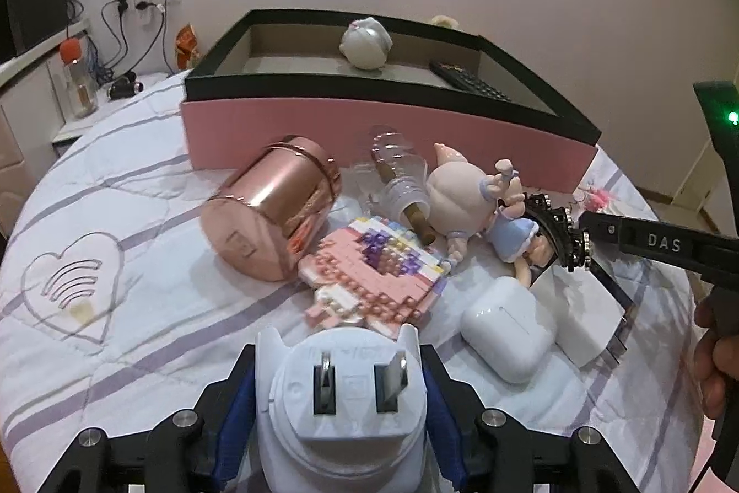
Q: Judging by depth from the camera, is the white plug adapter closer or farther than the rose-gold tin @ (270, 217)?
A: closer
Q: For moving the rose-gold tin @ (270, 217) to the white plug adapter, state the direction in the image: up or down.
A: down
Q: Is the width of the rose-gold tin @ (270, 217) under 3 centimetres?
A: no
